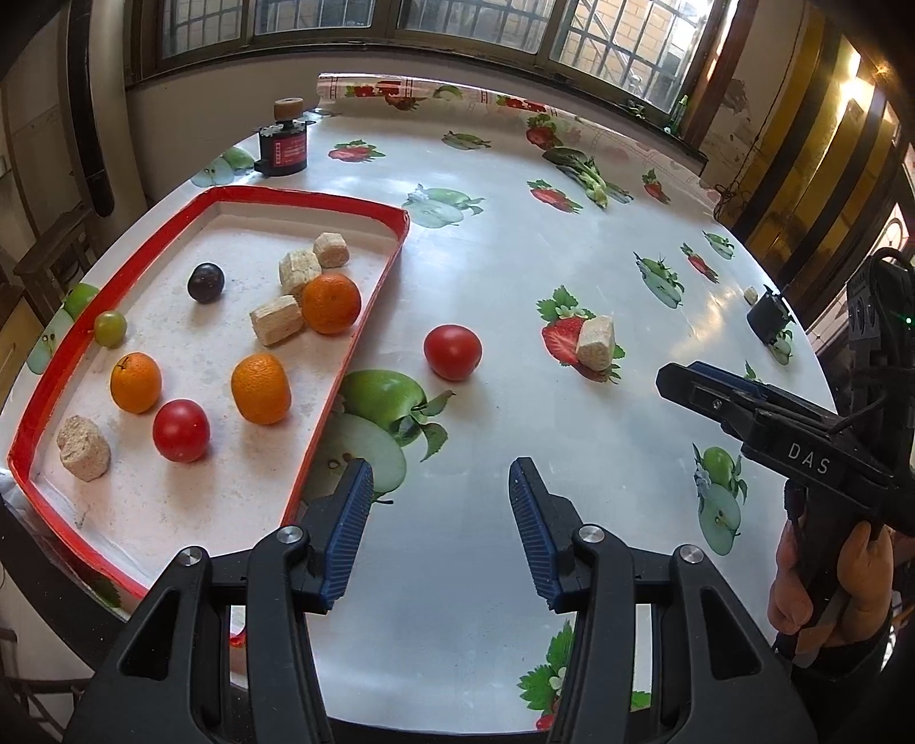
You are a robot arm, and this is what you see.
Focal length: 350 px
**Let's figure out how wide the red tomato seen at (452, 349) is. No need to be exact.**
0.03 meters

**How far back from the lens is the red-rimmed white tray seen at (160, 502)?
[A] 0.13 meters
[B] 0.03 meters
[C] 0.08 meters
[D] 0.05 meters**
[A]

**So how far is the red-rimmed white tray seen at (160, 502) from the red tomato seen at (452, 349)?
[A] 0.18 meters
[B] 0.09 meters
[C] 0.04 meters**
[A]

